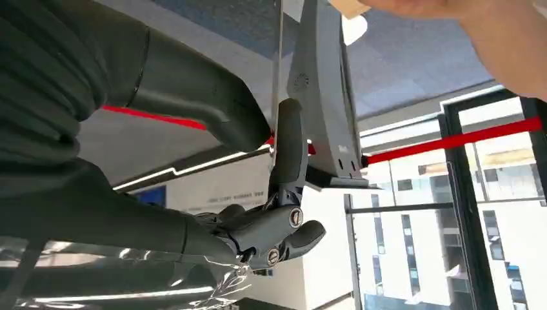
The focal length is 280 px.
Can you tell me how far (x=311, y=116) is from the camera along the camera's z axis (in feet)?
4.001

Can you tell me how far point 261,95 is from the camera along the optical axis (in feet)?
8.261

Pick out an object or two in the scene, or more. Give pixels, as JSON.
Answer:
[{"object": "card", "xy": [279, 65]}]

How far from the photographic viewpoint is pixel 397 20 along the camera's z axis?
1655 millimetres

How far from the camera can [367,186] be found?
1216 millimetres
